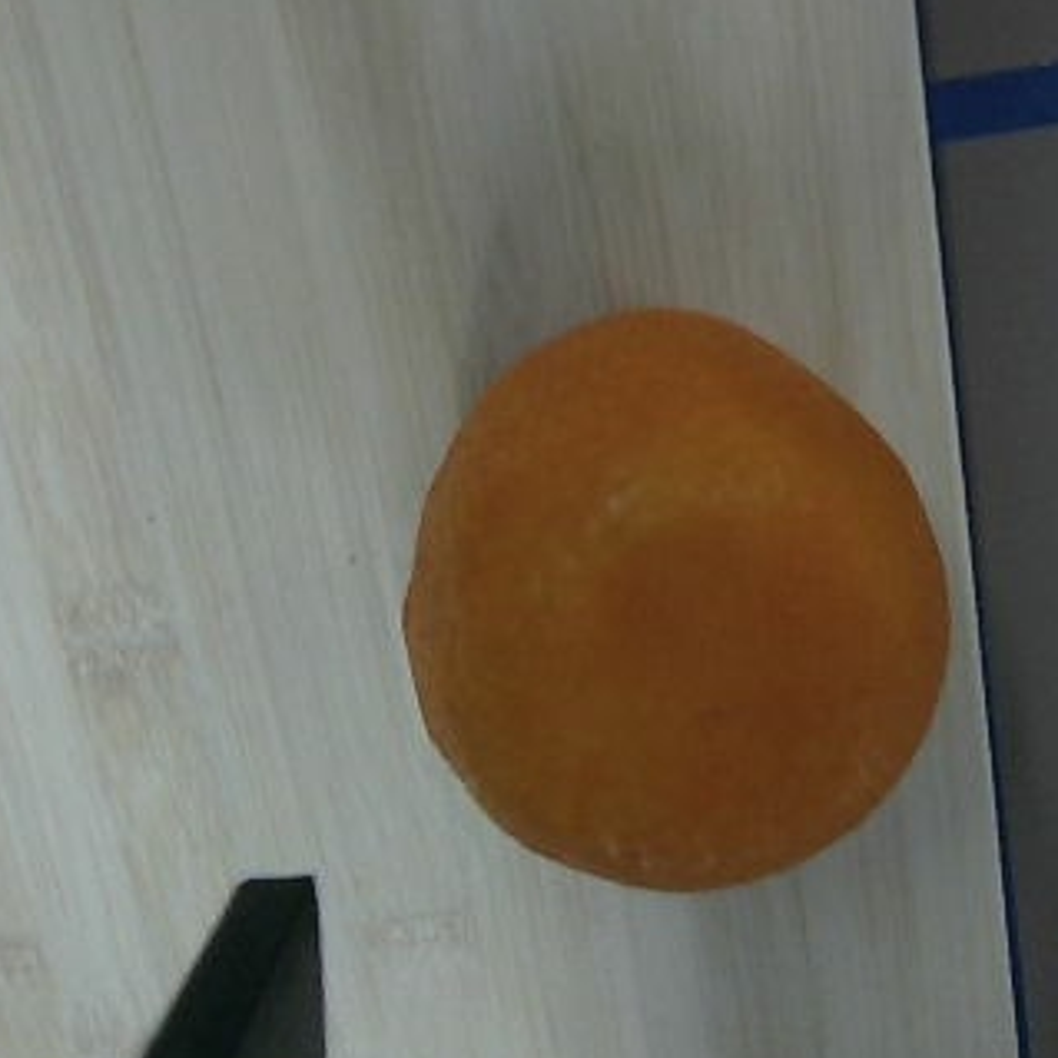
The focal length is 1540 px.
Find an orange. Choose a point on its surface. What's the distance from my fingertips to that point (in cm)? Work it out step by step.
Where the fingertips would meet: pixel (774, 916), depth ≈ 16.0 cm
Orange: pixel (681, 598), depth ≈ 18.3 cm
Forward = object depth - fingertip depth = 18.3 - 16.0 = 2.3 cm
Right of the fingertips ≈ -0.9 cm
Down from the fingertips ≈ -3.0 cm
Distance = √(forward² + right² + down²) = √(2.3² + (-0.9)² + (-3.0)²) = 3.9 cm
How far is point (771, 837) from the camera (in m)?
0.19
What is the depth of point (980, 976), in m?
0.28
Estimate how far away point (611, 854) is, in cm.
18.9
